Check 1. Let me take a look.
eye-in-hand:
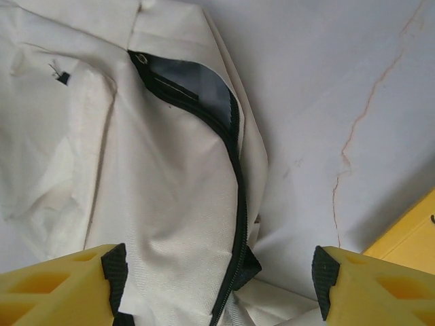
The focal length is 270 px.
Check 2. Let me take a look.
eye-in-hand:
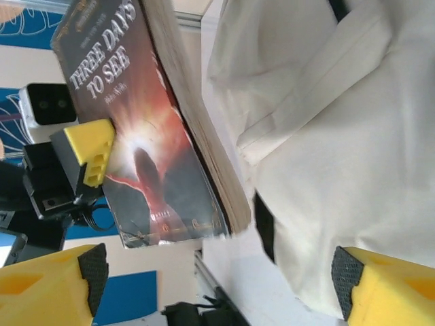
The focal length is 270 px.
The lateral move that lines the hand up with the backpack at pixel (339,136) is 0.10 meters right.
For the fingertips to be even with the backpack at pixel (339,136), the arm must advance 0.13 meters.
